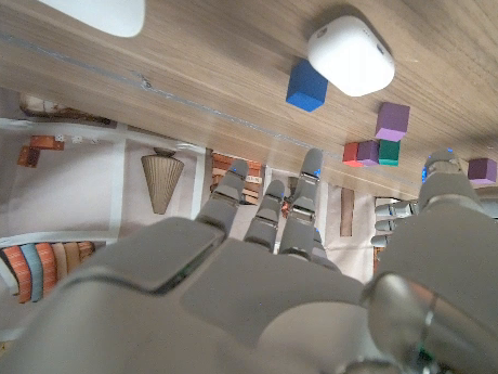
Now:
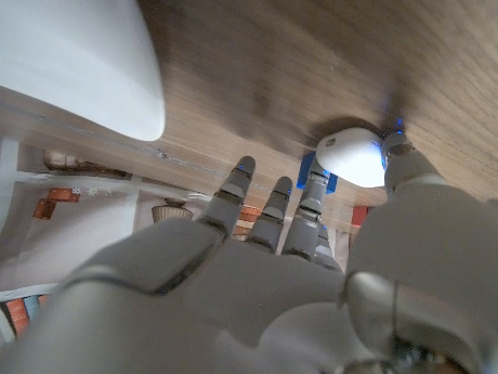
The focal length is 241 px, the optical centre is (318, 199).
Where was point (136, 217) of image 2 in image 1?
[126, 166]
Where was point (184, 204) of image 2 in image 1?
[174, 154]
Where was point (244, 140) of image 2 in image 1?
[230, 49]
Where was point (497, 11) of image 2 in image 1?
out of view
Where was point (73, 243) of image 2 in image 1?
[63, 192]
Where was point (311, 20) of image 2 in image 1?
out of view
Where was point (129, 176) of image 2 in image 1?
[114, 123]
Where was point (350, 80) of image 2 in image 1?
out of view
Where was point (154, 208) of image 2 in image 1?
[143, 158]
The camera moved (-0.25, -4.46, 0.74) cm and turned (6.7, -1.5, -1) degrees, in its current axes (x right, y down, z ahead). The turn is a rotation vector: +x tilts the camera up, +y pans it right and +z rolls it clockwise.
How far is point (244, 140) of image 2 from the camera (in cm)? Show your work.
In image 1: (230, 49)
Lens distortion: small, but non-square pixels can throw off triangulation
Depth by eye ≈ 20.3 cm
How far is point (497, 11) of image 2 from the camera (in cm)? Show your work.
In image 1: out of view, so can't triangulate
Depth by eye ≈ 7.1 cm
